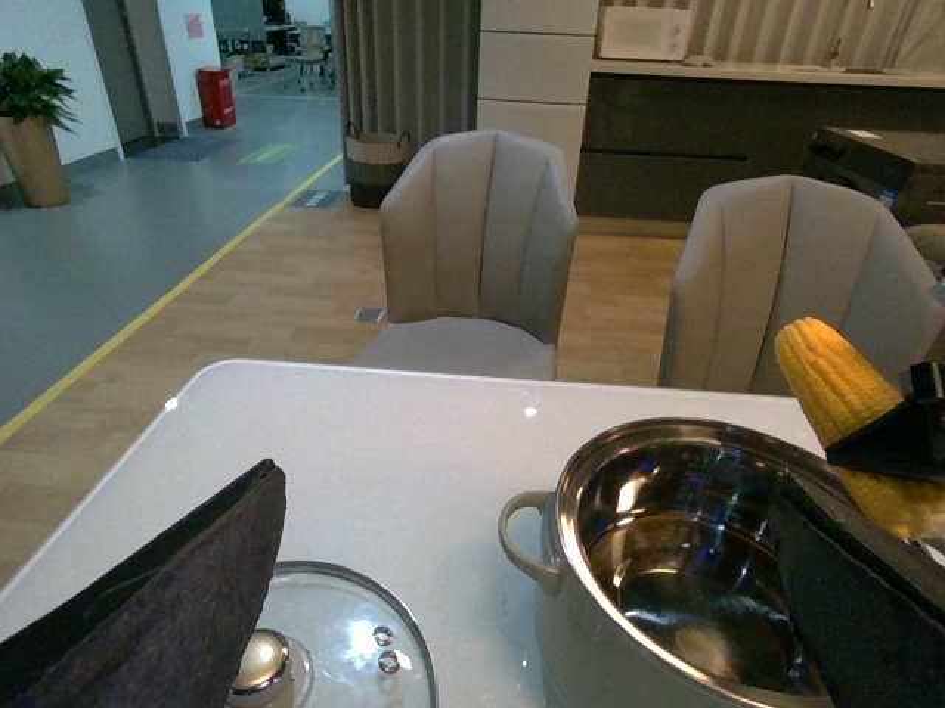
Horizontally speaking, is the corn seen at (842, 390) right of the tool tip? True or false?
True
Is the gripper currently to the right of the open pot seen at (648, 440), so that it must move left? True or false?
False
Depth reading at the corn seen at (842, 390)? Answer in millimetres.
~321 mm
Depth estimate for the open pot seen at (648, 440), please. Answer in millimetres.
~469 mm
